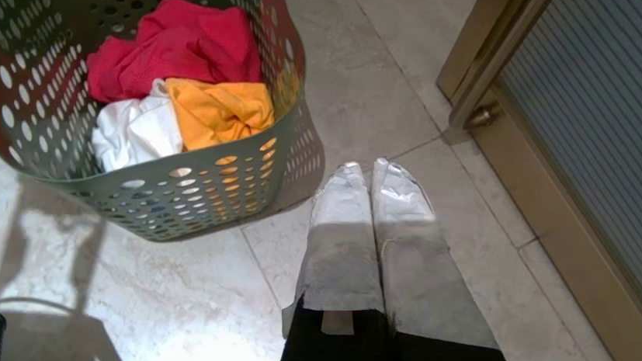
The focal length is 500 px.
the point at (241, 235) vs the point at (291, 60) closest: the point at (291, 60)
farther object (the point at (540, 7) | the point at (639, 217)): the point at (639, 217)
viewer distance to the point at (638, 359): 61 centimetres
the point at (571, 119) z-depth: 56 centimetres
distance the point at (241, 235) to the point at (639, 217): 47 centimetres
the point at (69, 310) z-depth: 62 centimetres
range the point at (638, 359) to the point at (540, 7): 45 centimetres
